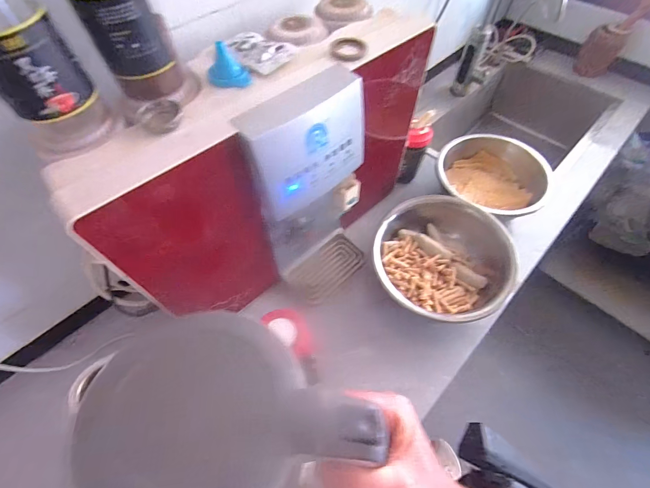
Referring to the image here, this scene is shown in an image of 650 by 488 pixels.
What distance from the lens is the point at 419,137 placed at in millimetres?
767

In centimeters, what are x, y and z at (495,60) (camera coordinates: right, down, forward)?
(68.8, -74.1, 128.0)

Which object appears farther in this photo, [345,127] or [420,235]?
[420,235]

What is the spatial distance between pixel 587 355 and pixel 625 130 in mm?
1095

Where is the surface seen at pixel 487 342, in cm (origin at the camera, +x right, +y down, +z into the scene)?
(83.3, 50.3, 163.0)

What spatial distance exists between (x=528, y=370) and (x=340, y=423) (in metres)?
1.832

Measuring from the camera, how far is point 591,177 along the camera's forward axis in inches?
35.36

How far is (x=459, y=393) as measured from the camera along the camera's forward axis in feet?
5.380

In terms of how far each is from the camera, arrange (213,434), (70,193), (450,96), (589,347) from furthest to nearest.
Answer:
1. (589,347)
2. (450,96)
3. (70,193)
4. (213,434)

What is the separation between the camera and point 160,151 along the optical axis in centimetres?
36.1

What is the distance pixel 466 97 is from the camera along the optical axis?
1.108 metres

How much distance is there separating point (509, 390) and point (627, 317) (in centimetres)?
62.6

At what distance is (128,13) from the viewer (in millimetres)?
326

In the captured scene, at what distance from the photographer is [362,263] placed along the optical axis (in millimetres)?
721

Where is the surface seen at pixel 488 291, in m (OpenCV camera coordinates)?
(0.343, 0.100, 0.666)

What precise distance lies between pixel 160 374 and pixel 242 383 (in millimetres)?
52

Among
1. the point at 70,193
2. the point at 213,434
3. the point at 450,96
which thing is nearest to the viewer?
the point at 213,434

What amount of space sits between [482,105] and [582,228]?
64.3cm

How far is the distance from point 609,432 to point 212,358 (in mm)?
2183

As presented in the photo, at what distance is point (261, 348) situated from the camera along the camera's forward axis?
220 mm

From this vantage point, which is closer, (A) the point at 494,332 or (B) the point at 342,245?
(B) the point at 342,245

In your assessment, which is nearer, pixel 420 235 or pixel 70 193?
pixel 70 193

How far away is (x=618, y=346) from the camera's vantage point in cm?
148.8
